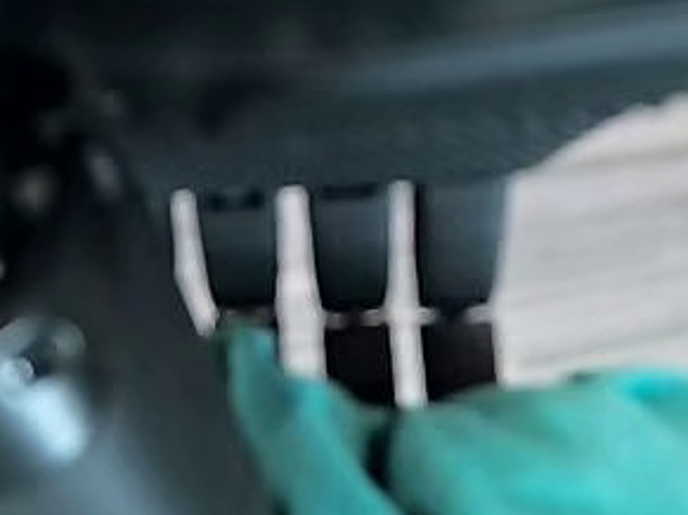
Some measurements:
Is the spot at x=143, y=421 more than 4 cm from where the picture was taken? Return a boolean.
True
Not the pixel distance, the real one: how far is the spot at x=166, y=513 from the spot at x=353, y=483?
Measured point to point, the spot at x=166, y=513 and the spot at x=353, y=483 are 4.1 cm apart.
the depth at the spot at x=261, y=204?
The spot at x=261, y=204 lies at roughly 12.6 cm from the camera.
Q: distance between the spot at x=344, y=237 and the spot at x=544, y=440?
The spot at x=344, y=237 and the spot at x=544, y=440 sit about 5.0 cm from each other.
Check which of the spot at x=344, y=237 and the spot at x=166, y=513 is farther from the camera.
Of the spot at x=344, y=237 and the spot at x=166, y=513, the camera is farther from the spot at x=344, y=237.
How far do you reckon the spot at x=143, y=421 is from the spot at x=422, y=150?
The 3D distance between the spot at x=143, y=421 and the spot at x=422, y=150 comes to 3.7 cm.
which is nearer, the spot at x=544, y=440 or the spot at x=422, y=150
From the camera's viewpoint, the closer of the spot at x=544, y=440 and the spot at x=422, y=150 is the spot at x=422, y=150.
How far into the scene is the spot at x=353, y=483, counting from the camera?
The spot at x=353, y=483 sits 9.8 cm from the camera.
